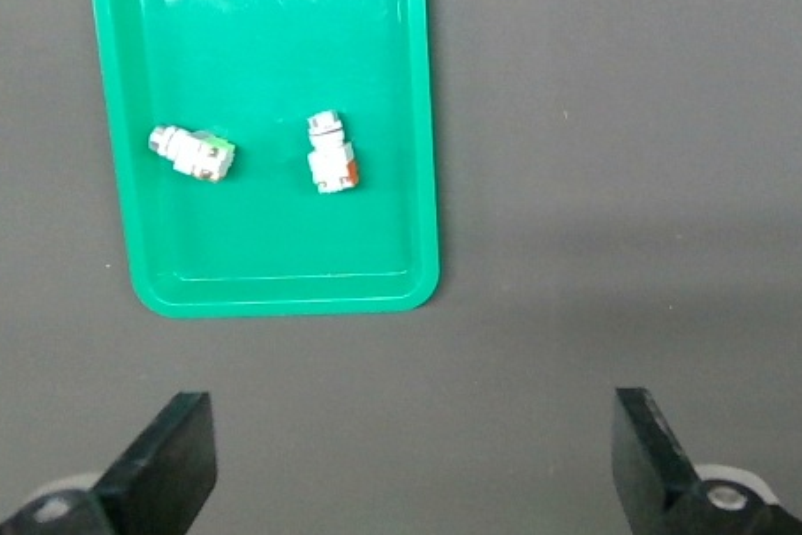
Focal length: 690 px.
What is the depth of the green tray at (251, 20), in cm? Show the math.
Physical size ≈ 26.7 cm
Opposite edges: (108, 121), (429, 103)
Apparent size = √((429 − 108)² + (121 − 103)²) = 322 px
Depth = focal length × physical size / apparent size = 690 × 26.7 / 322 = 57.2 cm
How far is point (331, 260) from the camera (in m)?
0.61
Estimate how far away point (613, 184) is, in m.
0.59
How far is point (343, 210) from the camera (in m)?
0.60
